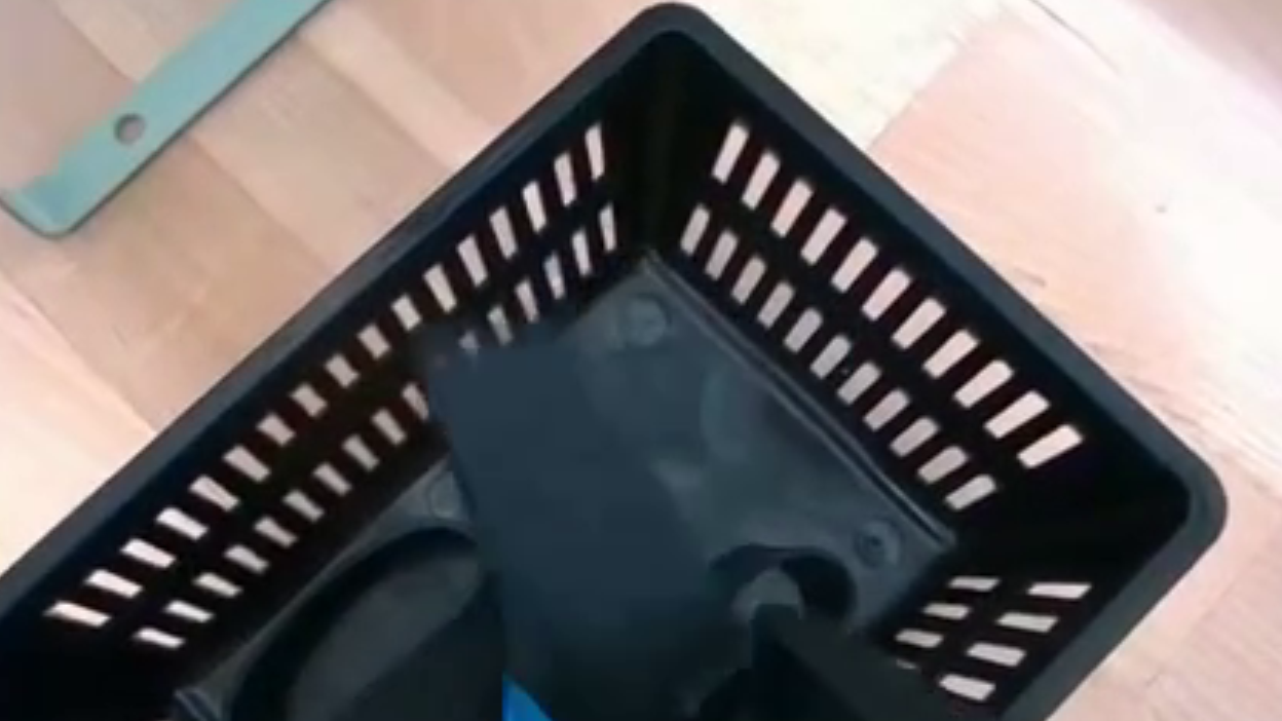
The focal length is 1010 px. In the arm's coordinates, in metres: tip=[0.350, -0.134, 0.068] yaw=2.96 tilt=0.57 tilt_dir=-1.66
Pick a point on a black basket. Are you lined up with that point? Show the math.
Black basket: at (670, 207)
Where the gripper would land: (628, 667)
Error right in the picture: about 0.008 m
Error up in the picture: about 0.084 m
Picture right, in the arm's axes = (cos(yaw), sin(yaw)) = (cos(2.96), sin(2.96)) = (-0.984, 0.181)
Picture up, in the arm's axes = (-sin(yaw), cos(yaw)) = (-0.181, -0.984)
Move = error right * picture right + error up * picture up = 0.008 * (-0.984, 0.181) + 0.084 * (-0.181, -0.984) = (-0.023, -0.081) m
Goal = tip + move = (0.350, -0.134) + (-0.023, -0.081) = (0.327, -0.215) m
Length of the move = sqrt((-0.023)^2 + (-0.081)^2) = 0.084 m
Lined up (within 0.02 m)? 0.084 >= 0.02, so no
